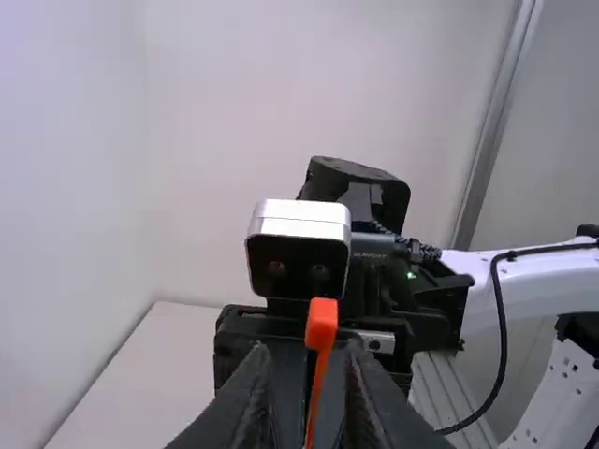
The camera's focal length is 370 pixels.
[INFO] the spot at (284, 87) z-depth: 81 cm
[INFO] the spot at (361, 388) z-depth: 7 cm
[INFO] the spot at (230, 200) z-depth: 91 cm
[INFO] the spot at (124, 301) z-depth: 87 cm
[INFO] the spot at (18, 26) z-depth: 50 cm
[INFO] the spot at (417, 108) z-depth: 81 cm
[INFO] the spot at (350, 387) distance from viewpoint: 8 cm
[INFO] Euclidean the spot at (284, 87)–the spot at (18, 26): 46 cm
